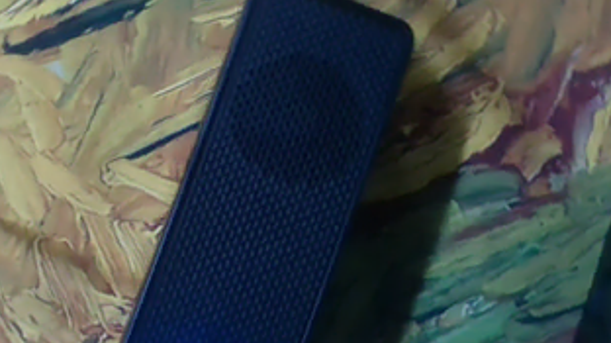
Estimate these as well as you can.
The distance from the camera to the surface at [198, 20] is 13.6 inches.
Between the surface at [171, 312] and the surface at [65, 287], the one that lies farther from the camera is the surface at [65, 287].
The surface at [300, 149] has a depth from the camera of 11.5 inches.
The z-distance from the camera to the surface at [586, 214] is 13.9 inches.
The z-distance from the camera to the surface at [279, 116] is 11.5 inches.
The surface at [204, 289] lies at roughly 11.3 inches from the camera.
